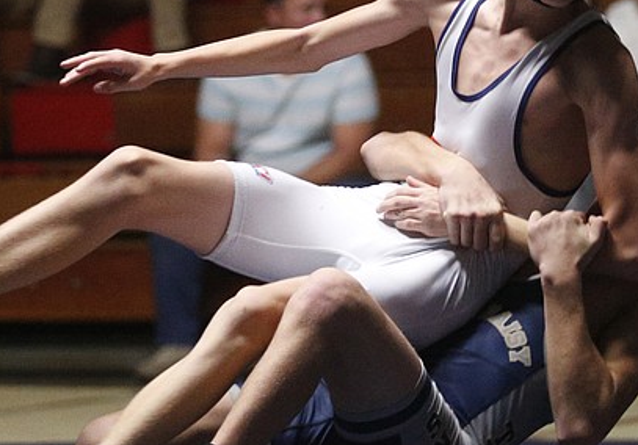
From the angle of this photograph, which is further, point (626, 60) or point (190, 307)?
point (190, 307)

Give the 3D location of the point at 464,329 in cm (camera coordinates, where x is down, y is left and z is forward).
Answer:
(16, -21, 616)

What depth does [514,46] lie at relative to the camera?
6.02 m

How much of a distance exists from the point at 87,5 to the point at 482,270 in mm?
7847

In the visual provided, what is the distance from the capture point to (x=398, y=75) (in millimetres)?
13132

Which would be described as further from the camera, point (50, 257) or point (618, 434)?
point (618, 434)

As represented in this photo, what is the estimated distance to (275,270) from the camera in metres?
6.21

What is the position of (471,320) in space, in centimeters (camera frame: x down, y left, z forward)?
(14, -22, 617)

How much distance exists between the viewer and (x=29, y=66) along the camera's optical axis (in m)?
13.3

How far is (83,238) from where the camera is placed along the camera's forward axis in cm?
580

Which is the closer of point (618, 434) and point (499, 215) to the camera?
point (499, 215)

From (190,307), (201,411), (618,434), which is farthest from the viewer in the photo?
(190,307)

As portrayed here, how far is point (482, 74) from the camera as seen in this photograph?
6.07 m

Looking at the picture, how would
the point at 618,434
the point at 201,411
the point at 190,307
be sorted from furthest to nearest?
the point at 190,307, the point at 618,434, the point at 201,411

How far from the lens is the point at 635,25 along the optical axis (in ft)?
39.2

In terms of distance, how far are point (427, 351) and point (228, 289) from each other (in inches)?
234

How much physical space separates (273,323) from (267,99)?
6098 millimetres

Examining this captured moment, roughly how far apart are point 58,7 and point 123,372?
1427 mm

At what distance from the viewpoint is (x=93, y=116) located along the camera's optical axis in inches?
506

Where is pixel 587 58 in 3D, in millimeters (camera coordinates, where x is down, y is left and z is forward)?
(-227, -371, 5833)

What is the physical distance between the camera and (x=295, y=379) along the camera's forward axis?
5505mm

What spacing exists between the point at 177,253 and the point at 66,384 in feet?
2.09

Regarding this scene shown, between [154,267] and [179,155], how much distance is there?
1.01m
